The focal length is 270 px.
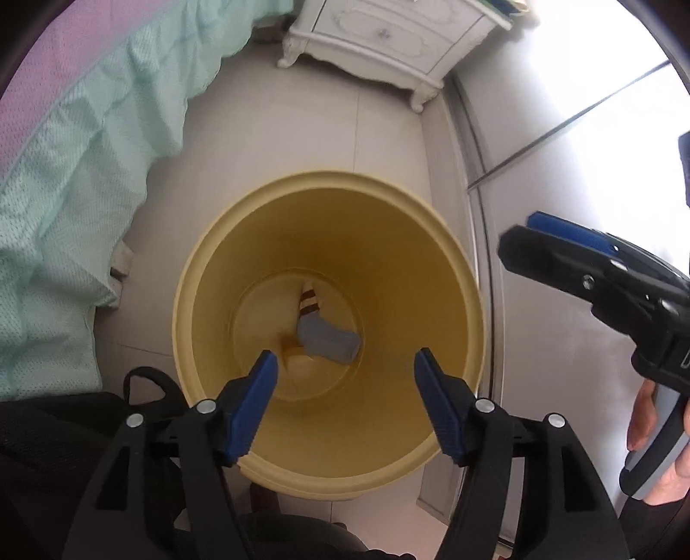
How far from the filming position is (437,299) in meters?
0.303

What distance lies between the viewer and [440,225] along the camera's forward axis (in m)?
0.258

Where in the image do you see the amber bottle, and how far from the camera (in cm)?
(290,346), 43.0 cm

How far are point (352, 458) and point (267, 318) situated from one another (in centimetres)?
27.4

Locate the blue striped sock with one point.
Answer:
[327, 334]

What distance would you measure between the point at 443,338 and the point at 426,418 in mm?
97

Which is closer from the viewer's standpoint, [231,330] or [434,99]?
[231,330]

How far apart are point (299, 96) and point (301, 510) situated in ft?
3.119

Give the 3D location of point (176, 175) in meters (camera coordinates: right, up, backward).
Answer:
(-0.337, 0.223, -0.411)

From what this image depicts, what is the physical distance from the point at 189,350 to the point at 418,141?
0.770 m

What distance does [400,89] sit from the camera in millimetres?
713

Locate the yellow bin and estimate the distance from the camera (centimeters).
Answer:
(457,275), 26.9 centimeters

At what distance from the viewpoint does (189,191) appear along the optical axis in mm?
418

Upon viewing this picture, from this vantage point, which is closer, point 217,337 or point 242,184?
point 217,337

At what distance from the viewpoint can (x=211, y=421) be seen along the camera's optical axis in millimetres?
66

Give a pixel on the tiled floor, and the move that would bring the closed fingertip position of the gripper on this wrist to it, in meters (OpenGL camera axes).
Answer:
(302,129), offset (-0.104, 0.407, -0.405)

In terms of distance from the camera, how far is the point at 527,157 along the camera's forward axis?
374mm

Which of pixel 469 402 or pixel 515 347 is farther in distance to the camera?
pixel 515 347

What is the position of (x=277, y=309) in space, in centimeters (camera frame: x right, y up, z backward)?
(-11.5, -3.6, -43.3)

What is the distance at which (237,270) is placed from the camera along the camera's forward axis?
11.32 inches

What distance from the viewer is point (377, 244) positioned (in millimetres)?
330
